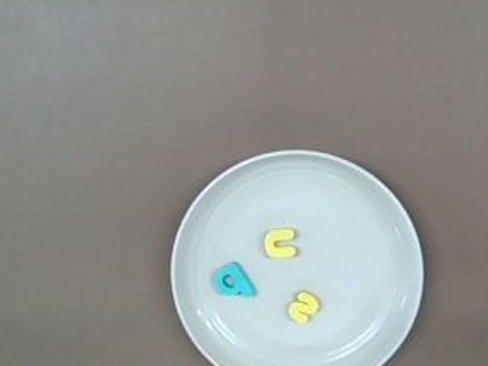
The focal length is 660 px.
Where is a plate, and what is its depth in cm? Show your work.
Pixel: (298, 266)
Edges: (209, 185), (385, 360)
Size in the image = sqrt((385 - 209)^2 + (360 - 185)^2) = 248 px
True size ≈ 19.8 cm
Distance from the camera = focal length * true size / size in the image = 660 * 19.8 / 248 = 52.7 cm
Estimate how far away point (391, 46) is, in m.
0.518
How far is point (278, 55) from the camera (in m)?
0.522
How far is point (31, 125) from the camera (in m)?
0.537
